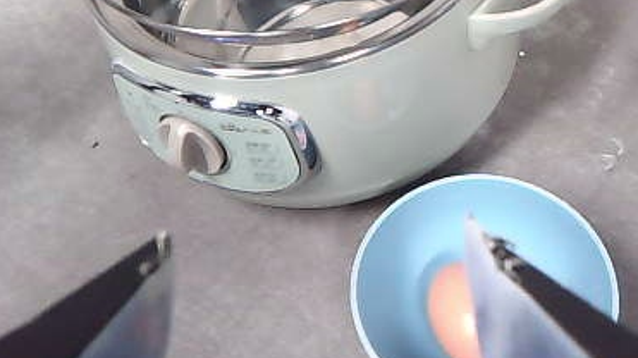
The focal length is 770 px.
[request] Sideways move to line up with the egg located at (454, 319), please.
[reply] right by 62 mm
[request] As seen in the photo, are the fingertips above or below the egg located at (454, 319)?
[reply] above
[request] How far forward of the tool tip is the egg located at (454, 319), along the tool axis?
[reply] approximately 193 mm
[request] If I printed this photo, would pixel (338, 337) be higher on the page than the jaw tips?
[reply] no
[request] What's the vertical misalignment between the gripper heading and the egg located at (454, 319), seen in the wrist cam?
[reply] down by 157 mm
